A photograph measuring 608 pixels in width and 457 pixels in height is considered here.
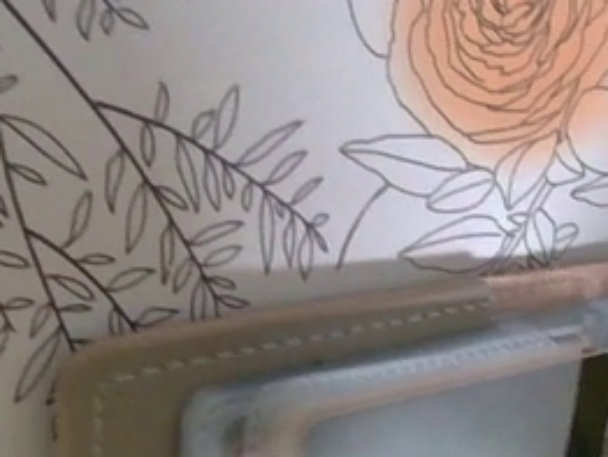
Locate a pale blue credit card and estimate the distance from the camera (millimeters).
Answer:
(409, 453), 113 millimeters

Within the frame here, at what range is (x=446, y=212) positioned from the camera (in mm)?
118

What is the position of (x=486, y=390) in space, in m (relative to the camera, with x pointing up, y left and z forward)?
(-0.021, -0.024, 0.116)

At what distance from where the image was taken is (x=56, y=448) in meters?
0.099

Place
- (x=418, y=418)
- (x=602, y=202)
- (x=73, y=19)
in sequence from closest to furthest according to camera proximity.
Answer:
(x=73, y=19), (x=418, y=418), (x=602, y=202)

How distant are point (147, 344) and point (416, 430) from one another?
36 millimetres

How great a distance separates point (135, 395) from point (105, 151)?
2.6 cm

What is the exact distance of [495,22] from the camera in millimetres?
113

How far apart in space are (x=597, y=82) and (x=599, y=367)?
0.133 feet

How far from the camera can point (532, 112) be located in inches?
4.77

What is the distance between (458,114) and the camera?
0.376 feet

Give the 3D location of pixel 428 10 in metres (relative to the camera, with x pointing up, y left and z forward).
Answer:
(0.026, -0.015, 0.108)

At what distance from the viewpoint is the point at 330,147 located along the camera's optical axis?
106mm

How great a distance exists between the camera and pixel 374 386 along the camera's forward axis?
0.108 m

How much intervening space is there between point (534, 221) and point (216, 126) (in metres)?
0.052

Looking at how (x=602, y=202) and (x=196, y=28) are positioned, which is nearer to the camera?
(x=196, y=28)

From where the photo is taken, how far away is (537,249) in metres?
0.129

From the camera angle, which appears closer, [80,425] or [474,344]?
[80,425]
